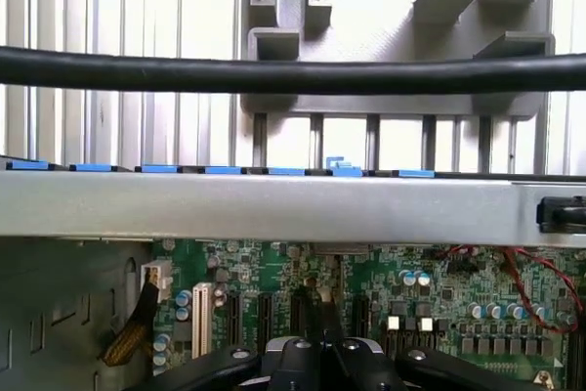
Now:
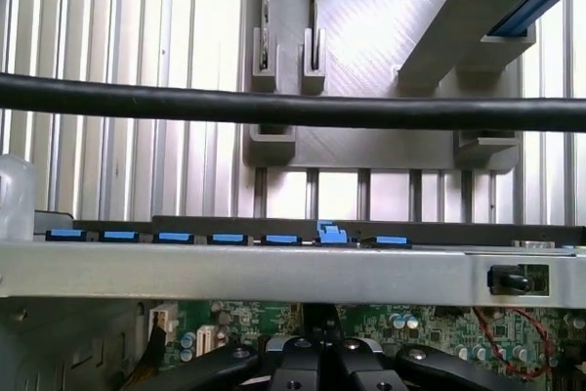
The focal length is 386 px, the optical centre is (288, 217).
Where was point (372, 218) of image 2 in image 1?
[381, 168]
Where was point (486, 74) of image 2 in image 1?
[512, 6]
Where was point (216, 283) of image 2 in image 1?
[209, 218]
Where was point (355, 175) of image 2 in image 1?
[363, 121]
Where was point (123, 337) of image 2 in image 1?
[113, 294]
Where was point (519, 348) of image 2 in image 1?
[536, 306]
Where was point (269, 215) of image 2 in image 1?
[269, 164]
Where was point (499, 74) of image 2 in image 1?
[527, 6]
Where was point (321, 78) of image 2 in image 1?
[328, 8]
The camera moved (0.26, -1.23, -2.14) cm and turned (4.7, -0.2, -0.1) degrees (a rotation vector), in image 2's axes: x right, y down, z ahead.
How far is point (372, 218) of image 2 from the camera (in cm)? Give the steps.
In image 1: (381, 168)
Lens distortion: small
Corrected for the turn = (381, 168) rotated by (-4.7, 0.2, 0.1) degrees = (382, 200)
Shift in y = 200 - 218 = -18 px
Pixels from centre = 200 - 217 = -17 px
Depth = (focal length * move down - pixels from centre * move ahead) / shift = (386 * (-1.23) - (-17) * (-2.14)) / (-18) = (-474.78 - 36.38) / (-18) = -511.16 / (-18) = 28.4 cm
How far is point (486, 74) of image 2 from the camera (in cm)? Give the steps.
In image 1: (512, 6)
Lens distortion: small
Corrected for the turn = (512, 6) rotated by (-4.7, 0.2, 0.1) degrees = (505, 45)
Shift in y = 45 - 74 = -29 px
Pixels from centre = 45 - 217 = -172 px
Depth = (focal length * move down - pixels from centre * move ahead) / shift = (386 * (-1.23) - (-172) * (-2.14)) / (-29) = (-474.78 - 368.08) / (-29) = -842.86 / (-29) = 29.1 cm
